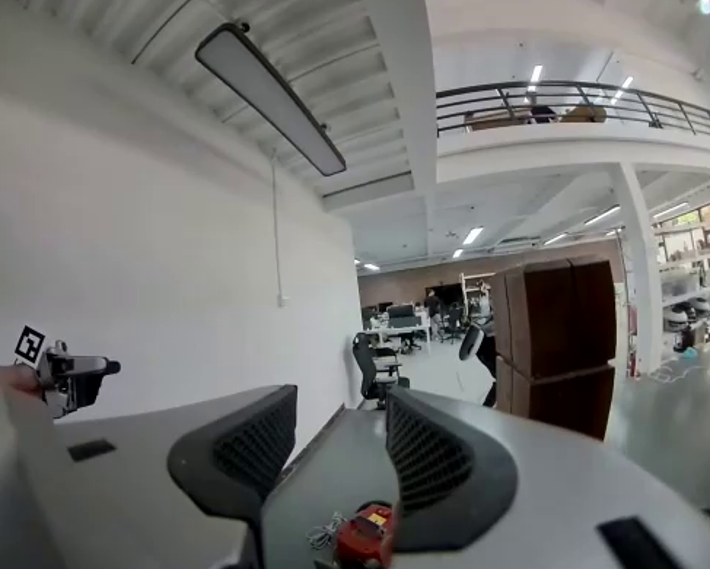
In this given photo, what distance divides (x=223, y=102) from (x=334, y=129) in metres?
0.830

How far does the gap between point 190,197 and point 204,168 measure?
0.243m

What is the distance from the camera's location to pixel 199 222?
102.8 cm

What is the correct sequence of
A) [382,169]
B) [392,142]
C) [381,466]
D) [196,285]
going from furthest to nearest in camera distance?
[382,169] > [392,142] > [381,466] > [196,285]

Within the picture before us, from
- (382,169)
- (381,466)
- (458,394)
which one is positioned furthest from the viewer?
(458,394)

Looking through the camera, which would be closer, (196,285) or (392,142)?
(196,285)

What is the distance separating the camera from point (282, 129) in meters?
1.015

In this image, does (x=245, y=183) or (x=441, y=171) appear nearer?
(x=245, y=183)

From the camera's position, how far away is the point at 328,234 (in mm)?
2688

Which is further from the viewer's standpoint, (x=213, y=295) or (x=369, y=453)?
(x=369, y=453)

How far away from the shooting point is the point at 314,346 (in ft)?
6.547

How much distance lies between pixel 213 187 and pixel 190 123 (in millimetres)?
439

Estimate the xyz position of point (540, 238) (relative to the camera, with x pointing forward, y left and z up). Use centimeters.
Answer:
(523.6, -533.3, 129.9)

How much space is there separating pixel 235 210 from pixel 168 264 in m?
0.610

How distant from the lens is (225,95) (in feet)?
3.259

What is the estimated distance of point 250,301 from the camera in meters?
1.338

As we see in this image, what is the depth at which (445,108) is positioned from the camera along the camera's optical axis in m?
2.189

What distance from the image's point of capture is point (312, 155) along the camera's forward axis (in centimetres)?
129.3

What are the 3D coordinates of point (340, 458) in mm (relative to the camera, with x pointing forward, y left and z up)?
(1500, 105, -1400)

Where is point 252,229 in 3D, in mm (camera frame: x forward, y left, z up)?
(1438, 718, 386)

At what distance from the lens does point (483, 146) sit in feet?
6.090

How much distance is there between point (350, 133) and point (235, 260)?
1.331m

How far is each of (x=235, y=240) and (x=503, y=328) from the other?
1430mm
